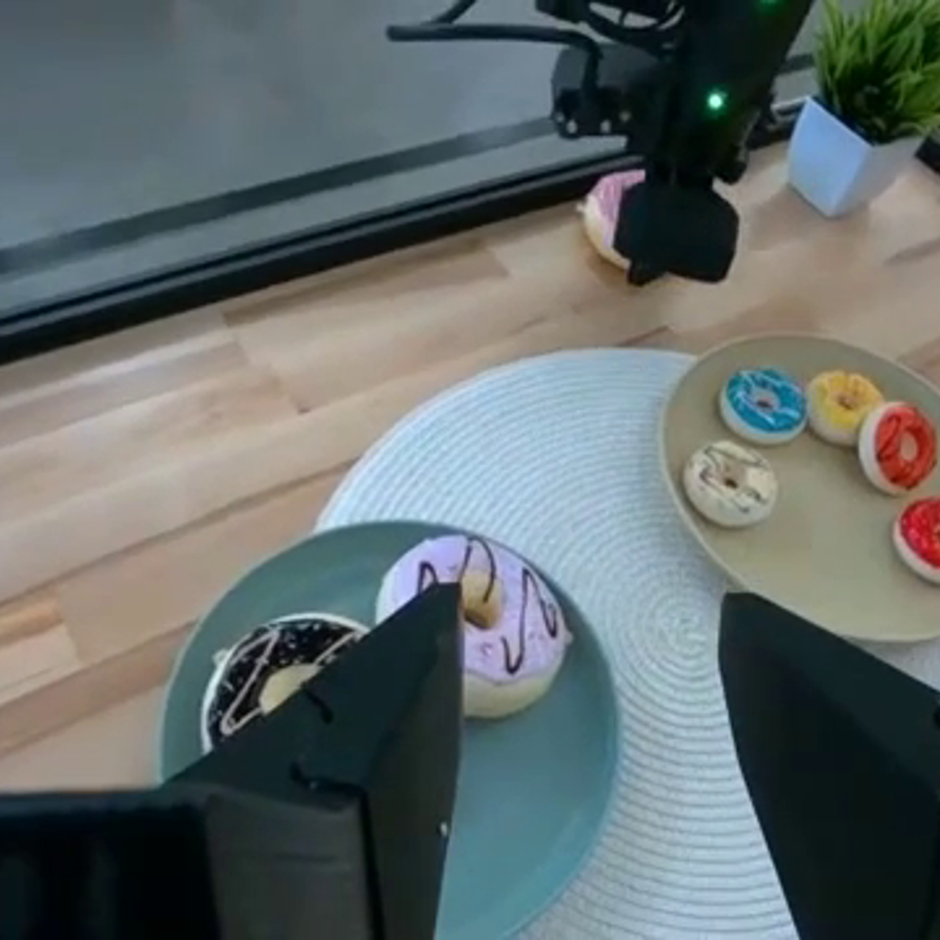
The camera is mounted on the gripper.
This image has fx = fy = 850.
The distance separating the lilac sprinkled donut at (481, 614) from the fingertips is 23.9 cm.
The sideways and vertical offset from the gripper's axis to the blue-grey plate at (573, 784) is 0.8 cm right and 18.6 cm down.
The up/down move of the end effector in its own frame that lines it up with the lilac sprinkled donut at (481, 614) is 11.4 cm down.
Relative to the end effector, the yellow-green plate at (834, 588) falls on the right.
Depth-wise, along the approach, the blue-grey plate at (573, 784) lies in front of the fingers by 19.2 cm.
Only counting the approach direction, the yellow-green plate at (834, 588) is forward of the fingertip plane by 28.6 cm.
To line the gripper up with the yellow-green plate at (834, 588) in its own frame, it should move 14.4 cm right and 14.3 cm down.
